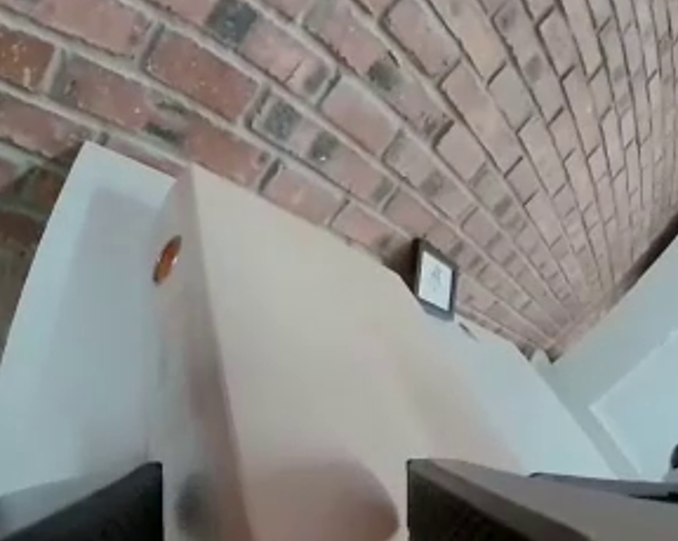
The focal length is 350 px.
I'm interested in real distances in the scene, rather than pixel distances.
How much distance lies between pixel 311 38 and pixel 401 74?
12.3 centimetres

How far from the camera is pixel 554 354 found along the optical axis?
5.384ft

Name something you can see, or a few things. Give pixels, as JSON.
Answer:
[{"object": "board", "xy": [281, 408]}, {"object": "bench", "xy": [81, 337]}]

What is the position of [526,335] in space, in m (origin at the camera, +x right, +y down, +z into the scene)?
(0.682, 0.225, 1.229)

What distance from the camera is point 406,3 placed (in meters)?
0.347

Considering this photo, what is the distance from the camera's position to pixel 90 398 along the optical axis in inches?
5.51

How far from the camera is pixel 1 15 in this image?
18.3 cm

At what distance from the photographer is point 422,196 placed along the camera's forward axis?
0.550 m

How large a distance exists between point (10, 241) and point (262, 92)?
0.328 metres

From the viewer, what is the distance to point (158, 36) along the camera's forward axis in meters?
0.266

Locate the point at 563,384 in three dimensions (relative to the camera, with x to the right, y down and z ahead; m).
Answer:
(1.016, 0.489, 1.444)

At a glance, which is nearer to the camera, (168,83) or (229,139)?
(168,83)

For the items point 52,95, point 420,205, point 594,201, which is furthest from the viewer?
point 594,201

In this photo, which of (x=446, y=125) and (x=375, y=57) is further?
(x=446, y=125)

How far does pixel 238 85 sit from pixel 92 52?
14.3 cm

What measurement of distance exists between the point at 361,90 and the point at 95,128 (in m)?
0.290

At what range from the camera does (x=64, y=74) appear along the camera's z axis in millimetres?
243

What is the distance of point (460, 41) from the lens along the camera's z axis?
404mm
